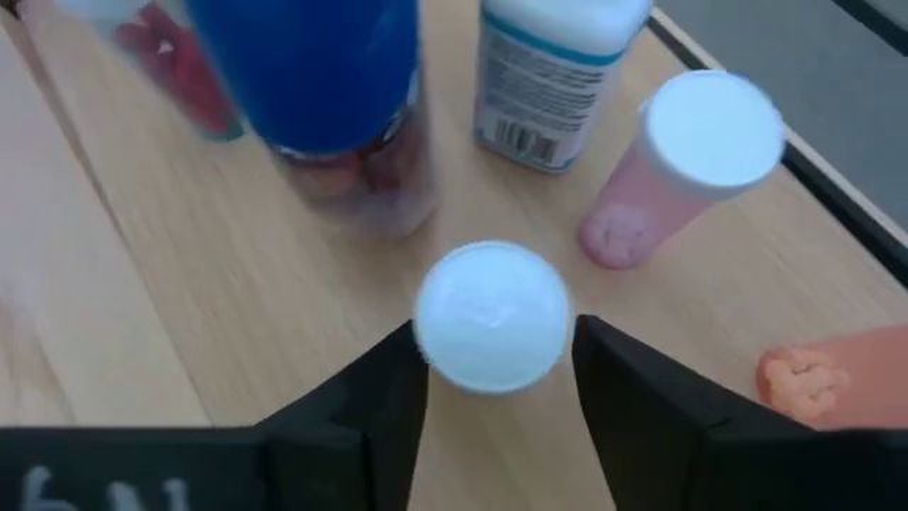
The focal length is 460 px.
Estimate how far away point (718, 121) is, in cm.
8.8
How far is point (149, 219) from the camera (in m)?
0.150
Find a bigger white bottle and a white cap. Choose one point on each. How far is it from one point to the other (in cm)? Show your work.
Bigger white bottle: pixel (554, 41), depth ≈ 10.2 cm
White cap: pixel (493, 324), depth ≈ 7.4 cm
Offset in the image plane ≈ 6.1 cm
Depth offset = 10.2 − 7.4 = 2.8 cm
Straight-line distance = √(offset in the image plane² + depth offset²) = √(6.1² + 2.8²) = 6.7 cm
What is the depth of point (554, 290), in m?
0.076
